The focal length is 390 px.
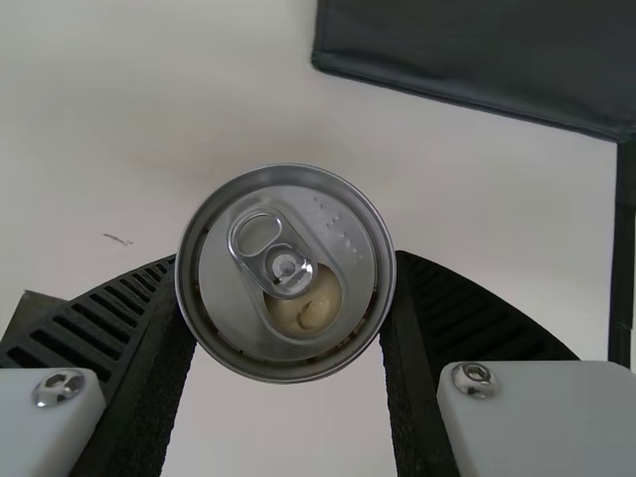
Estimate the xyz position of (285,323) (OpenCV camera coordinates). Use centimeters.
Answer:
(-0.8, 2.1, 9.6)

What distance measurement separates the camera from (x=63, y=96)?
1.109ft

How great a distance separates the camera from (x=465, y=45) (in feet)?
0.969

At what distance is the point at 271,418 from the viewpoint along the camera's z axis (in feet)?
0.916

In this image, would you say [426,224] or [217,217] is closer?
[217,217]

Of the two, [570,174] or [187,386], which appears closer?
[187,386]

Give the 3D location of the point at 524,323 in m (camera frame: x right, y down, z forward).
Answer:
(0.043, 0.018, 0.082)

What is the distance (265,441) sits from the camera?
275 millimetres

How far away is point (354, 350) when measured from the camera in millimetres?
93

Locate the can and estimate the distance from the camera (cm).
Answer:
[284,272], 9.5 cm

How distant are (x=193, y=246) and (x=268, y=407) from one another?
21.8cm

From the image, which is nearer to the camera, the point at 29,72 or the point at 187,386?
the point at 187,386

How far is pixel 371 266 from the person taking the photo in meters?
0.098

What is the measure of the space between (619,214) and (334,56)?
282 mm

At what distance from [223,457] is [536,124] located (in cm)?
37.7

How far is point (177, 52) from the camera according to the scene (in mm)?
354

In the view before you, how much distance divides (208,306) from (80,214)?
0.274 m

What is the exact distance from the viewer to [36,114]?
0.332 meters
